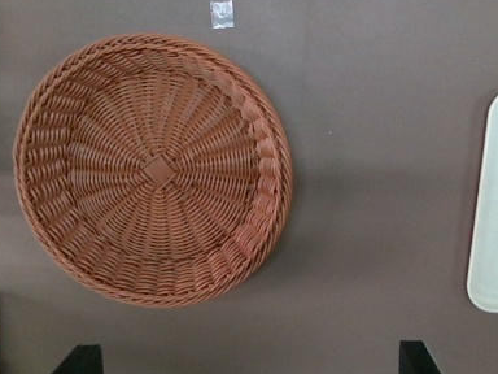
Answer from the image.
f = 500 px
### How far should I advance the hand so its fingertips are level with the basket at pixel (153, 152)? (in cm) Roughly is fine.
Around 41 cm to go.

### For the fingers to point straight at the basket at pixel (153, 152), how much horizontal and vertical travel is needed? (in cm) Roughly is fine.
Translate 13 cm left and 0 cm up.

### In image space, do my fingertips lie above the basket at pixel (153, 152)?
No.

